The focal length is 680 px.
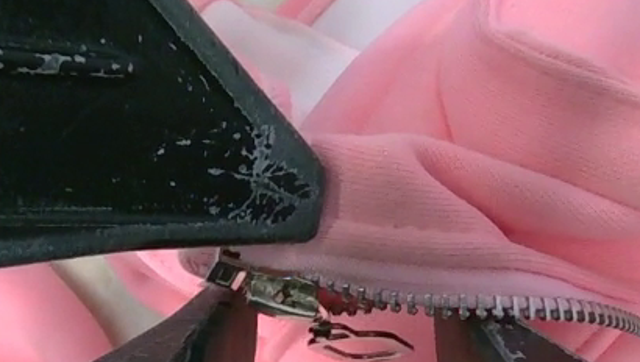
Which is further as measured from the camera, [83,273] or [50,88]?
[83,273]

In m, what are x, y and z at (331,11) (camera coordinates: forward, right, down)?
(0.307, 0.006, -0.077)

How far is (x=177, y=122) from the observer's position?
0.297 ft

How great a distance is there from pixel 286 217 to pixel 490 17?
0.068 meters

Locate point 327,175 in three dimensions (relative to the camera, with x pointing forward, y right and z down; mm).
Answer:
(105, 1, -1)

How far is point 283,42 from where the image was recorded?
11.13 inches

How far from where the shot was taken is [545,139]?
0.122 metres

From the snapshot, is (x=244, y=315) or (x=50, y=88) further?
(x=244, y=315)

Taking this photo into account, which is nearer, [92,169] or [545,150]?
[92,169]

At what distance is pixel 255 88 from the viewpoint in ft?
0.310

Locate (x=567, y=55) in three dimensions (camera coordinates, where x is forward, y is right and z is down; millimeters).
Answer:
(120, 45, -23)

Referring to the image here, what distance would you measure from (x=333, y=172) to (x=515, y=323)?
0.128 ft

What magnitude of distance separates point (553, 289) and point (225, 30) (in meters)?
0.204

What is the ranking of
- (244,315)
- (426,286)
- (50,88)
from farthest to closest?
(244,315) > (426,286) > (50,88)

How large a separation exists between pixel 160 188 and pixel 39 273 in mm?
238

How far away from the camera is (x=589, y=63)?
11.8cm

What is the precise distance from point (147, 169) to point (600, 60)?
0.280ft

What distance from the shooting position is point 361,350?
0.186m

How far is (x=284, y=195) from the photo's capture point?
10.0 centimetres

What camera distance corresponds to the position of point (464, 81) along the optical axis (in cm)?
13.9

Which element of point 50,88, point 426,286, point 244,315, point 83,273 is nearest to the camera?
point 50,88

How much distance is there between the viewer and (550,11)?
14.1 centimetres
